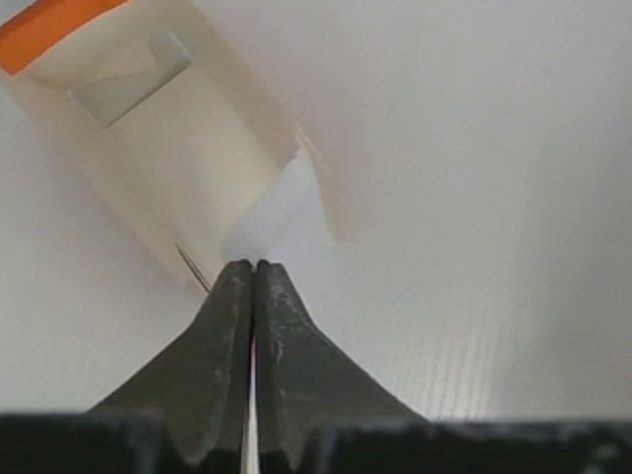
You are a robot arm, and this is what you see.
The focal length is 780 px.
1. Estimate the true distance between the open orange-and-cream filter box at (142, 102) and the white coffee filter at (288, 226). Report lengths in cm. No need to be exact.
9 cm.
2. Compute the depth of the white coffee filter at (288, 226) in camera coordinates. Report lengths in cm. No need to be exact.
35 cm.
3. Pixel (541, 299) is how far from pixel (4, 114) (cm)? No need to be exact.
26 cm.
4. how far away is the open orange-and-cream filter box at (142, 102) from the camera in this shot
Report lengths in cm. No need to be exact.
34 cm.
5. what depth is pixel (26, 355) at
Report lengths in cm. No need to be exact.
33 cm.
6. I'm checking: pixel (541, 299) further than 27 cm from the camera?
Yes.
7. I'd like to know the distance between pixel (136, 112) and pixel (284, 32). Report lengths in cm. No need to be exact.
8 cm.
